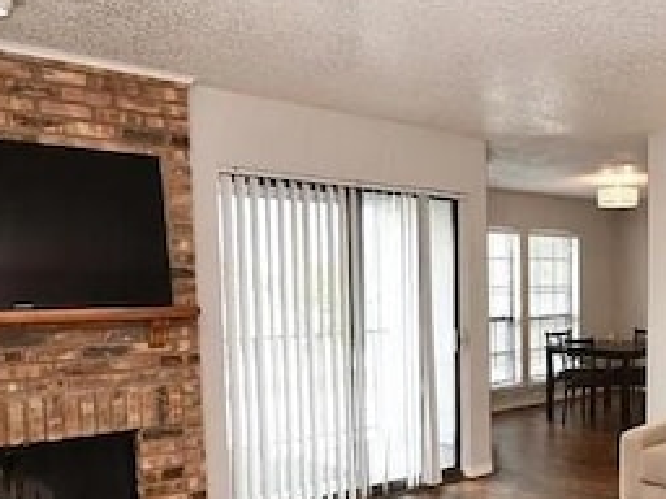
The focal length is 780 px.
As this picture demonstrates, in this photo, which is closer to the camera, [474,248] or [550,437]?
[474,248]

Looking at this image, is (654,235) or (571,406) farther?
(571,406)

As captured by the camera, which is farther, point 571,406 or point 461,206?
point 571,406

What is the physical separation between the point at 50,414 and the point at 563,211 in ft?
20.6

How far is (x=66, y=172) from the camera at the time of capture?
3833 millimetres

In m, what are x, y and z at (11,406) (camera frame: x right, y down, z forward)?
(-1.30, 0.69, 3.65)

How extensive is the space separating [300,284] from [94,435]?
52.8 inches

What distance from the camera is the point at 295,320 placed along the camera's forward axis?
4575 mm

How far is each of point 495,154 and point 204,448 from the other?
3.19 metres

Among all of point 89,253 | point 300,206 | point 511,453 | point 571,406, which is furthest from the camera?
point 571,406

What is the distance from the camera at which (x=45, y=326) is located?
3739 mm

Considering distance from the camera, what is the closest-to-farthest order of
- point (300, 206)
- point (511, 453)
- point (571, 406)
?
point (300, 206) < point (511, 453) < point (571, 406)

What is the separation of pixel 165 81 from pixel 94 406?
1.56 m

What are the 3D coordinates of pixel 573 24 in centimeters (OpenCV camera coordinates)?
(92, -85, 299)

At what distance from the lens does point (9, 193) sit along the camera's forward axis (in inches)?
145

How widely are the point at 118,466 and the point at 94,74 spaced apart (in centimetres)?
180

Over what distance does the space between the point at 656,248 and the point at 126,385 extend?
10.4 ft

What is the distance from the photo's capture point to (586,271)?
8.85 metres

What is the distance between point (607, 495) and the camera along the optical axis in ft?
14.8

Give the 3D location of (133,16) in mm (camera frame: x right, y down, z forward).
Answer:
(-683, -829, 3291)

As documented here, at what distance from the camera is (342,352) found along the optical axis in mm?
4746

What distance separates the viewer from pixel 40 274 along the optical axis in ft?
12.2

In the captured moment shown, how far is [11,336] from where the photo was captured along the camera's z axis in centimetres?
372
